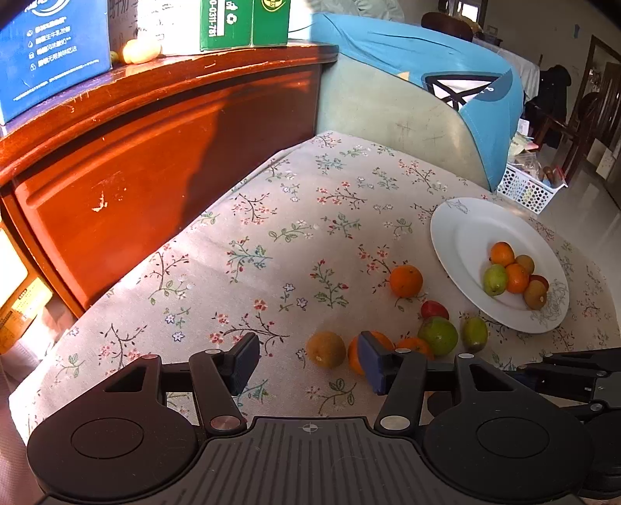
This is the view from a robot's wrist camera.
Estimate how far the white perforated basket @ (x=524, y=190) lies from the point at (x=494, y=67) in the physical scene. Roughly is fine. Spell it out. Forty-one inches
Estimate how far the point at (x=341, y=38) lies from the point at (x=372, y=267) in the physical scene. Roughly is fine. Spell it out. Fifteen inches
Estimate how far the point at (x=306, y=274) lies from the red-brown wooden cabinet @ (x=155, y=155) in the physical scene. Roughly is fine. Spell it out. Seven inches
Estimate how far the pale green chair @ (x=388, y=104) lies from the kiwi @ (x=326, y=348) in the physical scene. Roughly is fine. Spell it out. Fifteen inches
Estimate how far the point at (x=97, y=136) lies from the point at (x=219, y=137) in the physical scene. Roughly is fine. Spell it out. Six inches
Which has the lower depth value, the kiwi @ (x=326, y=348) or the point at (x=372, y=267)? The kiwi @ (x=326, y=348)
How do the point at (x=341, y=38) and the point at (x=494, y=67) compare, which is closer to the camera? The point at (x=494, y=67)
